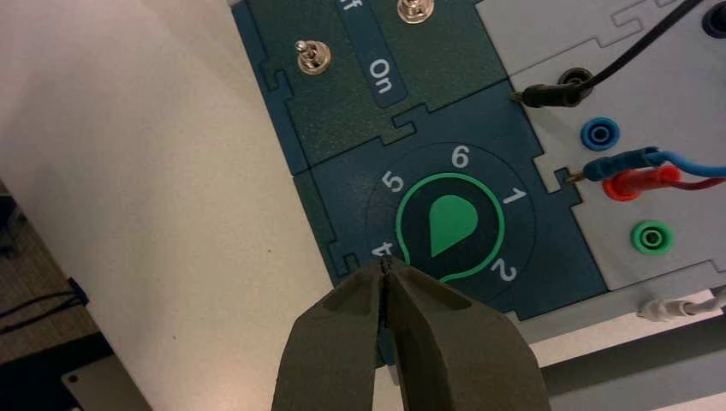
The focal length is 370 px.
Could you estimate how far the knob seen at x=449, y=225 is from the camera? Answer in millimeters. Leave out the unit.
140
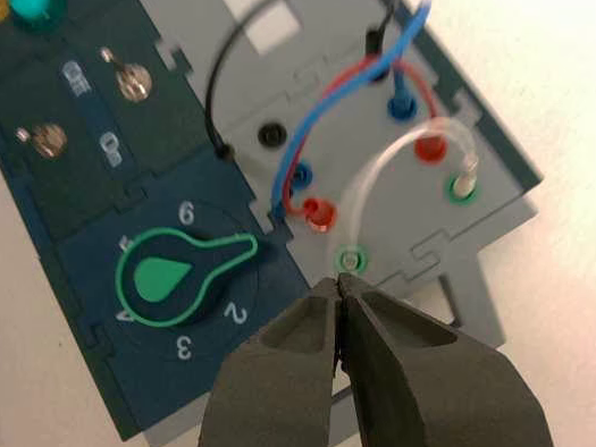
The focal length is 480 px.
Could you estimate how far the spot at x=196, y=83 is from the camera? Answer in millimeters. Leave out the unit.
239
